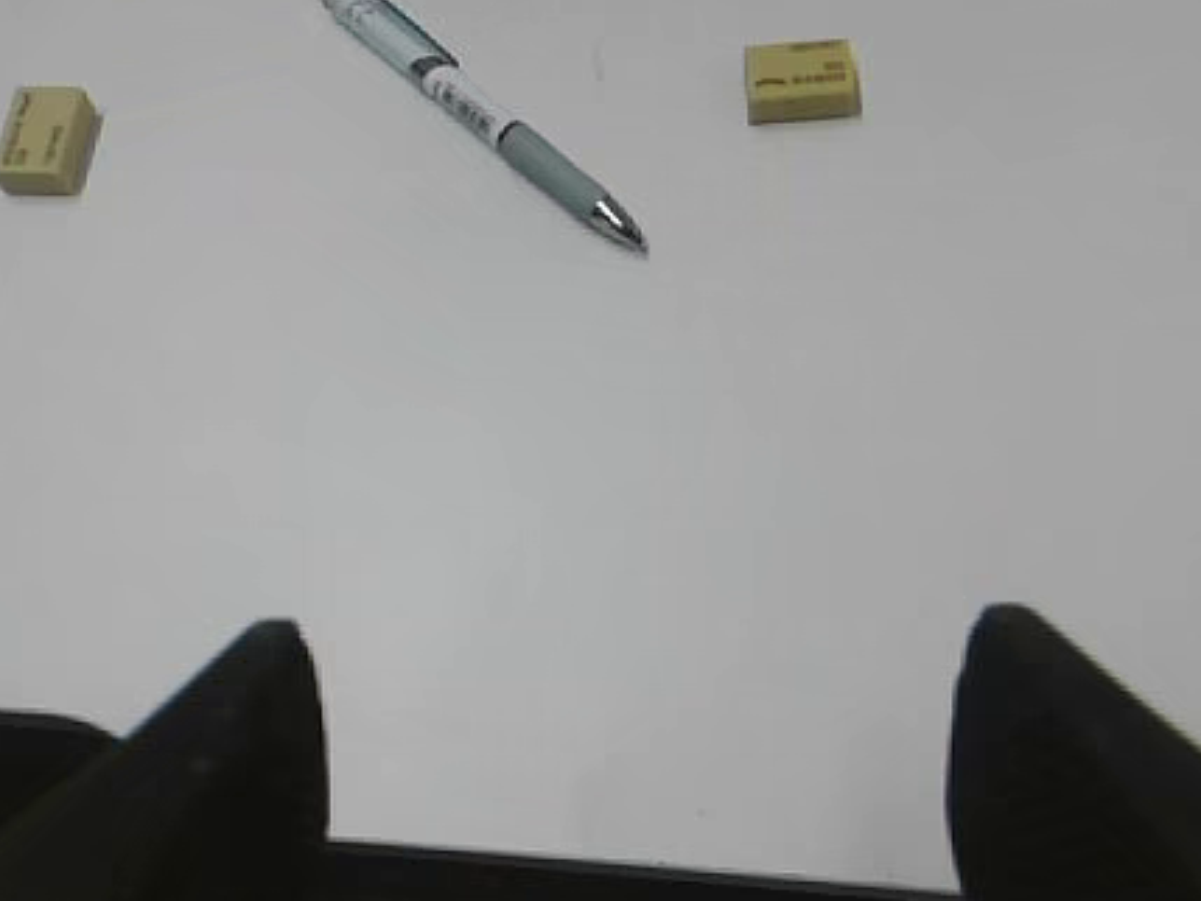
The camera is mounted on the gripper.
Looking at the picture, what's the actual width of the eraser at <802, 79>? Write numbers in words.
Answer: two centimetres
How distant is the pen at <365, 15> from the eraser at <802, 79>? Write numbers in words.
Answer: fourteen centimetres
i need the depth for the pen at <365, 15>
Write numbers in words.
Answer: forty-three centimetres
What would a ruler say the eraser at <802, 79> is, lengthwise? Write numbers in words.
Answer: three centimetres
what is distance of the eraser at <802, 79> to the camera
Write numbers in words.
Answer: forty centimetres
